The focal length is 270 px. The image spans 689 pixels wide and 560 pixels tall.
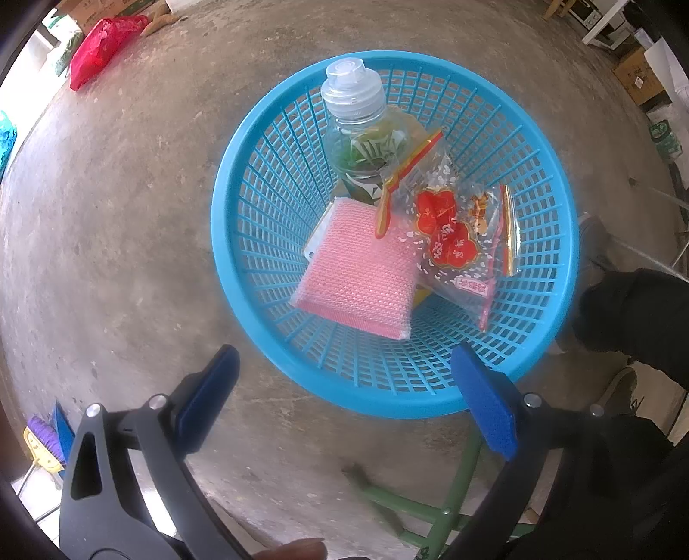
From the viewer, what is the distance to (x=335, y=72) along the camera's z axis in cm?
12.7

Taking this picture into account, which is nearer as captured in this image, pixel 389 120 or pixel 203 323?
pixel 389 120

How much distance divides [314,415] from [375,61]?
418mm

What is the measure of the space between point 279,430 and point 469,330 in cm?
30.9

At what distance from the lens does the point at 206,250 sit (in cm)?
35.4

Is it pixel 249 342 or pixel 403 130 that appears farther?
pixel 249 342

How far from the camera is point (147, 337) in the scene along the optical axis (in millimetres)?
345

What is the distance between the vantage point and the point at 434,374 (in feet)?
0.556

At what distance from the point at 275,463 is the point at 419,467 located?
0.777 feet

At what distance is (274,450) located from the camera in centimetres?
33.9

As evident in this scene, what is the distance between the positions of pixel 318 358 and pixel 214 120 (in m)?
0.438

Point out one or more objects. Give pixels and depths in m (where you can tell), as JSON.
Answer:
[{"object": "crinkled transparent snack wrapper", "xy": [451, 232]}, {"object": "pink sponge", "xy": [357, 275], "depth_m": 0.191}, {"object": "blue basket", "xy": [266, 345], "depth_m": 0.134}, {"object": "clear bottle", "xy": [357, 129]}]

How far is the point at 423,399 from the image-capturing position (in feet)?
0.448

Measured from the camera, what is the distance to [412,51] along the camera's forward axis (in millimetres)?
378

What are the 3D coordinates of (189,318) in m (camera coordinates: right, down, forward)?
(-0.239, 0.067, 0.348)

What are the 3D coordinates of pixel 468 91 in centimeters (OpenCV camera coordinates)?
(10.1, -15.2, 16.3)

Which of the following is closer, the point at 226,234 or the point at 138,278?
the point at 226,234

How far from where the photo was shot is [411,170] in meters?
0.183
